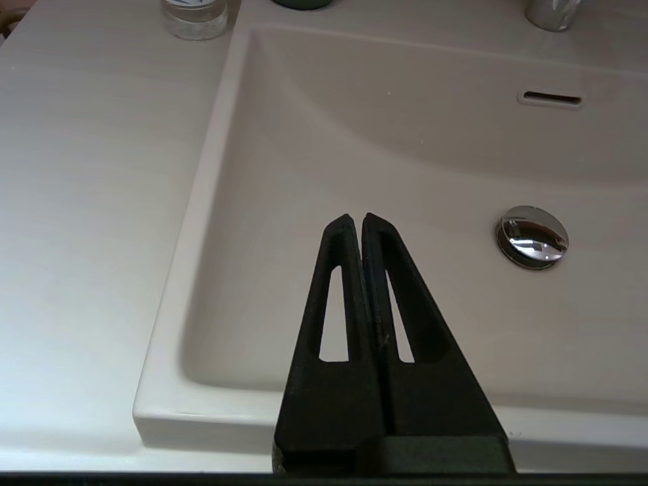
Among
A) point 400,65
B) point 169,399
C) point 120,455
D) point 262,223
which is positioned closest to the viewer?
point 169,399

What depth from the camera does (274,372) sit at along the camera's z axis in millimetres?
305

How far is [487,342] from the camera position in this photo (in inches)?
14.94

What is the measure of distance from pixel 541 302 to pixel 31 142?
0.477 m

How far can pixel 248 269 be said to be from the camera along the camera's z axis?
1.065 feet

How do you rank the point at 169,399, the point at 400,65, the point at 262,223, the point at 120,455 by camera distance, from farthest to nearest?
1. the point at 400,65
2. the point at 262,223
3. the point at 120,455
4. the point at 169,399

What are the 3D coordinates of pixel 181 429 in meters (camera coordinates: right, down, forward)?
(-0.076, 0.099, 0.229)

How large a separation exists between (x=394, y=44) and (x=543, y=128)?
0.583ft

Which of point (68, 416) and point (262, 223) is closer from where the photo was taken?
point (68, 416)

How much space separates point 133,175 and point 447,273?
0.293m

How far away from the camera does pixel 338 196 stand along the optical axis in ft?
1.380

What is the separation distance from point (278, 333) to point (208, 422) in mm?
105

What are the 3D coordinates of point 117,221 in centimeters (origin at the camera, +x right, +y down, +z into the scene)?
(-16.3, -1.7, 34.2)

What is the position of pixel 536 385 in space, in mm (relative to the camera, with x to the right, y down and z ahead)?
(175, 117, 359)

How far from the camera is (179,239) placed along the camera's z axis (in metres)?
0.280

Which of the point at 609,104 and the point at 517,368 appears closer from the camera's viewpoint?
the point at 517,368

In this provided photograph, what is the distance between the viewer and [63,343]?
0.947 ft

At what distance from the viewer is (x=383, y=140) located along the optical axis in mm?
457

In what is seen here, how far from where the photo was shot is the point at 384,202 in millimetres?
438

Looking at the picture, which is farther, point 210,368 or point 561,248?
point 561,248

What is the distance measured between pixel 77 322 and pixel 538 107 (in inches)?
17.49

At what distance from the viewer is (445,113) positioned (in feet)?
1.438

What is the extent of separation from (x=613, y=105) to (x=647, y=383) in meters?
0.259
